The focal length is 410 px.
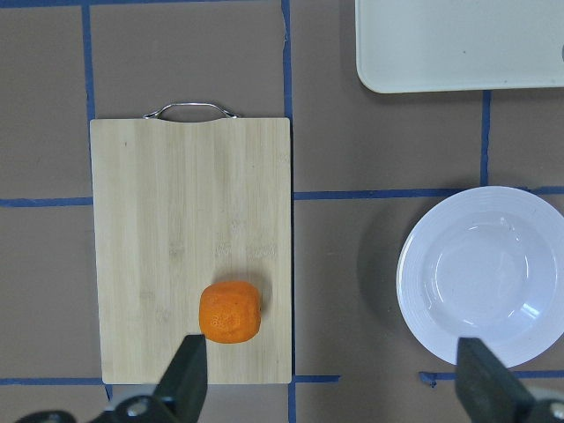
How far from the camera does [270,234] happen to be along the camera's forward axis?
51.4 cm

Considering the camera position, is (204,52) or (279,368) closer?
(204,52)

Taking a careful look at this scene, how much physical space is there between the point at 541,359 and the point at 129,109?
62.3 cm

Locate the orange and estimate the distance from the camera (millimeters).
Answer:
[229,312], 465 millimeters

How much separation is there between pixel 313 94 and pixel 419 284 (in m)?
0.268

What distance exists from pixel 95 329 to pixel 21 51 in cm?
36.4

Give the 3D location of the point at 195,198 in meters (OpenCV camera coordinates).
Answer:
(-0.113, -0.015, 0.510)

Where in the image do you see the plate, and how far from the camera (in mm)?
(482, 277), 520 mm

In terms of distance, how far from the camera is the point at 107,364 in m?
0.534

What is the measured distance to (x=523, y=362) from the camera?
1.656ft

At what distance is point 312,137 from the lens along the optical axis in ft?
1.665

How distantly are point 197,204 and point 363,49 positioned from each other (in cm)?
27.8

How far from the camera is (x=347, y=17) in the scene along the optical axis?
49.1 centimetres

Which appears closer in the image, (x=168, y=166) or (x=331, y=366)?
(x=168, y=166)

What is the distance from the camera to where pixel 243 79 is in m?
0.502

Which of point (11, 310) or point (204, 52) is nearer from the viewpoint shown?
point (204, 52)

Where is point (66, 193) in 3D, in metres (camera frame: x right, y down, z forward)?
(-0.280, -0.022, 0.520)

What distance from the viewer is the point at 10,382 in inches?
21.66

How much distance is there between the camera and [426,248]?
49.4 cm
